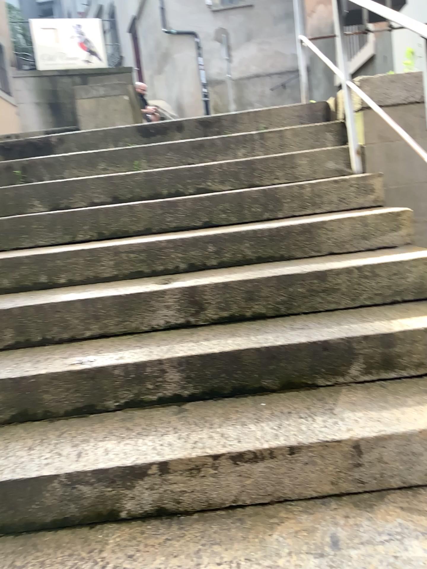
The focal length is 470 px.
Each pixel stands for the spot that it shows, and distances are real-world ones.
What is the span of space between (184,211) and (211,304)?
28.3 inches

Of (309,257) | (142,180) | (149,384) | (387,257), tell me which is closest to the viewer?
(149,384)

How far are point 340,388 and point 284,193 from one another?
1.20m

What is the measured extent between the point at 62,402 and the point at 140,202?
122cm

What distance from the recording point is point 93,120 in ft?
15.0

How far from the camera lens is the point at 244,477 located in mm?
1258

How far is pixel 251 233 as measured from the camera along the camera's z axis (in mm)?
2105

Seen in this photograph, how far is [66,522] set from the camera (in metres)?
1.27

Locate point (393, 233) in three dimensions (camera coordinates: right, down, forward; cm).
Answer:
(81, -20, 212)

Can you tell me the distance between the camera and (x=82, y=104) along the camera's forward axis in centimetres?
461

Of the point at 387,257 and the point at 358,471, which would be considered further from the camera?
the point at 387,257

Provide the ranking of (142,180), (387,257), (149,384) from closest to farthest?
(149,384)
(387,257)
(142,180)

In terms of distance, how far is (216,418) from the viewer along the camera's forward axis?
1.41 metres

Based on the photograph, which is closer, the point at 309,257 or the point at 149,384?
the point at 149,384

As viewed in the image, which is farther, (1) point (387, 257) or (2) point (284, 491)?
(1) point (387, 257)

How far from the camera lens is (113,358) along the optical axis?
156 centimetres

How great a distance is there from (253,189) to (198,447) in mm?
1499

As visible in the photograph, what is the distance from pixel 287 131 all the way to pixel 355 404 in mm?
1990

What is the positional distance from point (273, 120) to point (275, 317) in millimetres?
1833

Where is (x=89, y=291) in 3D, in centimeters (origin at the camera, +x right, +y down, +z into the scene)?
(-49, 5, 188)

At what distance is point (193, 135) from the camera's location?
314 cm

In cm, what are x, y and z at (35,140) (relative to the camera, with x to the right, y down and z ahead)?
(-122, -96, 327)

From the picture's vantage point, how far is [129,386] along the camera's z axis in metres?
1.54
